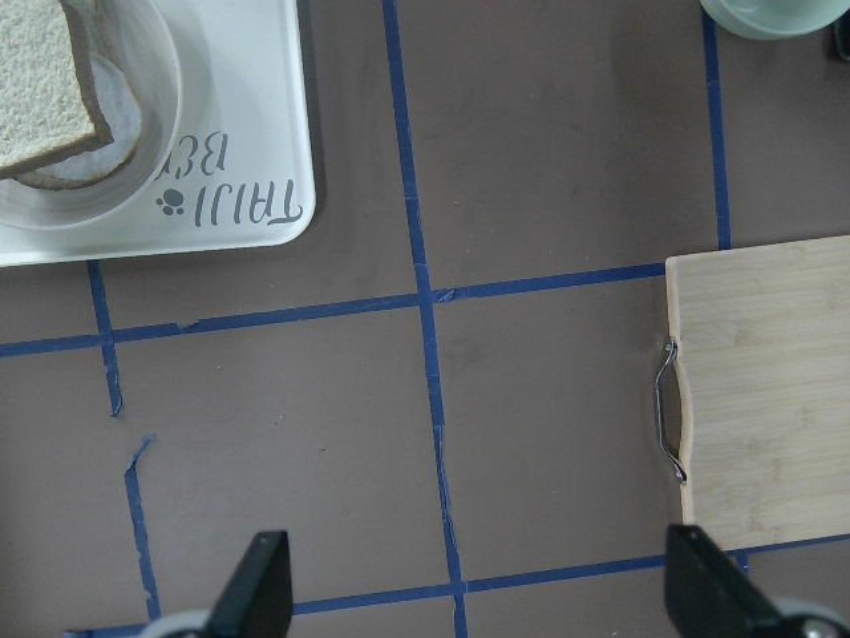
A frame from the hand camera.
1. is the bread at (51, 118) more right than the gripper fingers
No.
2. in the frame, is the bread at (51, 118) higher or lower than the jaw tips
Higher.
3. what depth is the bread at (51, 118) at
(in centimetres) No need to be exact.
40 cm.
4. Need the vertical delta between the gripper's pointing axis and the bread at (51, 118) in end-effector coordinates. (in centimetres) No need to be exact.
Up by 16 cm.
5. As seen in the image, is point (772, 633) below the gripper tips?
Yes.
